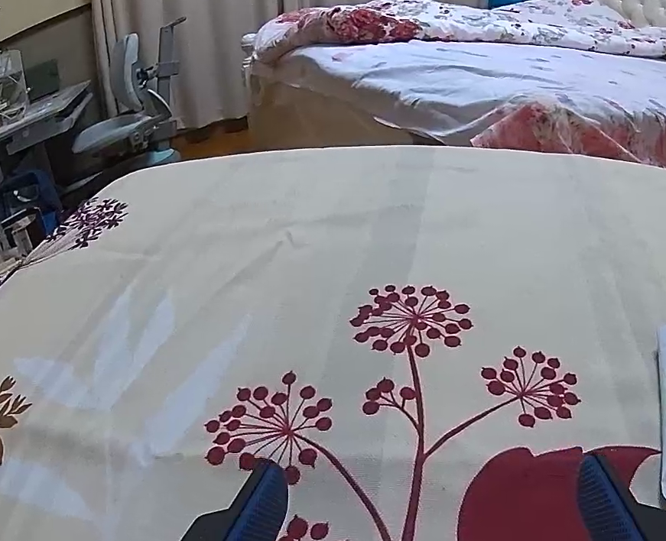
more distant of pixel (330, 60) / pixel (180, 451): Pixel (330, 60)
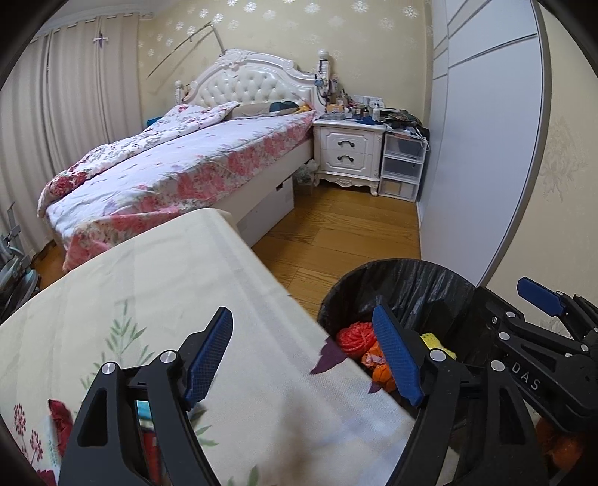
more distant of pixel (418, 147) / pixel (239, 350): Pixel (418, 147)
